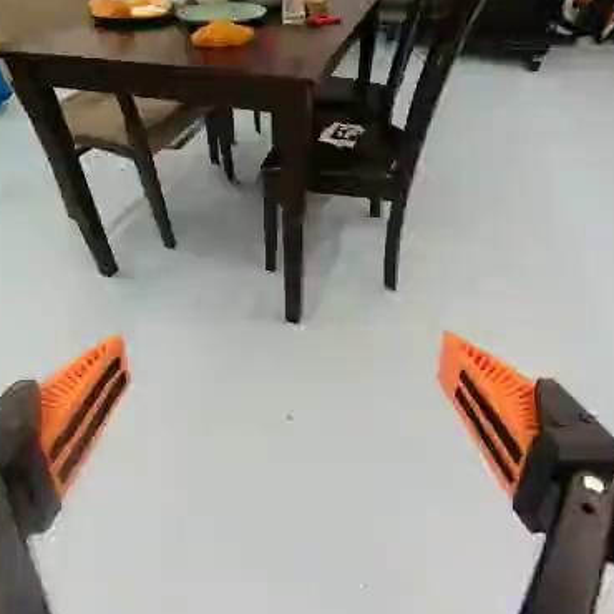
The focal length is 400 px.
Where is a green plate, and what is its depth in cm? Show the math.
Pixel: (188, 14)
Opposite edges: (176, 14), (266, 11)
Size in pixels = sqrt((266 - 176)**2 + (14 - 11)**2) = 90 px
True size ~ 25.0 cm
Distance = focal length * true size / size in pixels = 400 * 25.0 / 90 = 111.1 cm
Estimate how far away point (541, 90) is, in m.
2.681
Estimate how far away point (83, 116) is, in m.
1.339
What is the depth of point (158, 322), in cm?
120.0
